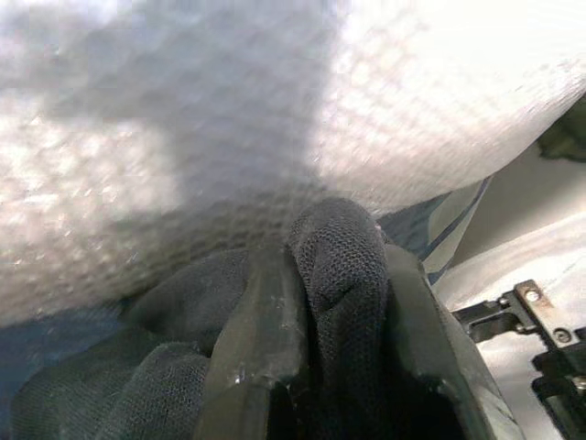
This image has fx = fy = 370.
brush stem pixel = not in the image
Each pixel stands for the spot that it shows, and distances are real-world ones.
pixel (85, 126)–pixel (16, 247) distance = 4.6 cm
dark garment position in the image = (342, 252)
